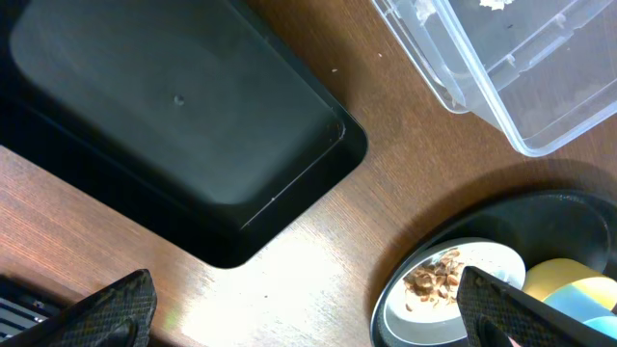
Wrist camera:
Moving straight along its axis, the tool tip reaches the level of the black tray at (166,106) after 7.4 in.
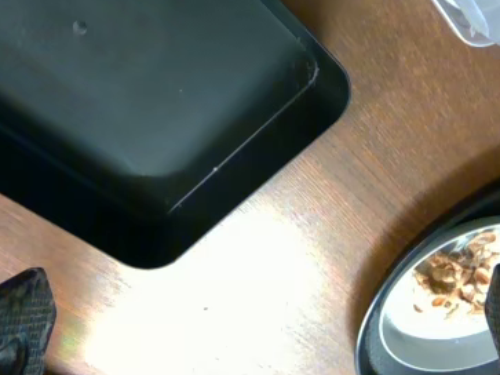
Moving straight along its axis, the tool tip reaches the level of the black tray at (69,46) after 7.1 in.
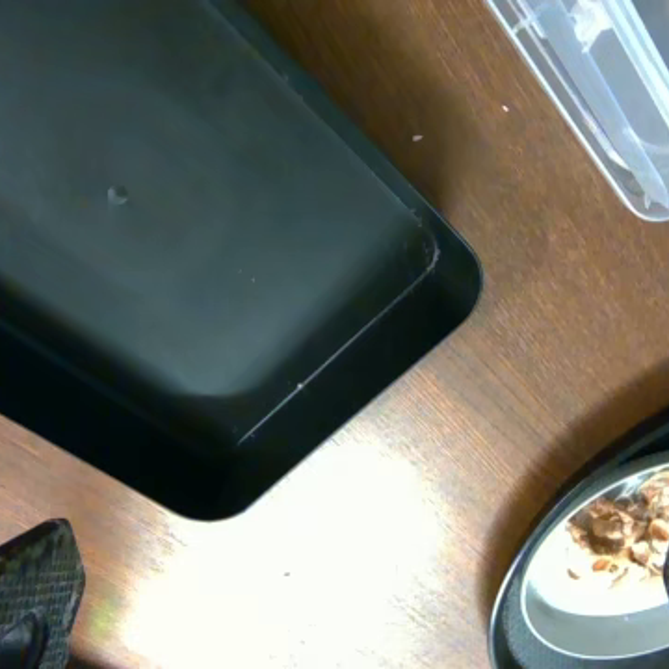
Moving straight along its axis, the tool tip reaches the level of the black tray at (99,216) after 7.0 in.
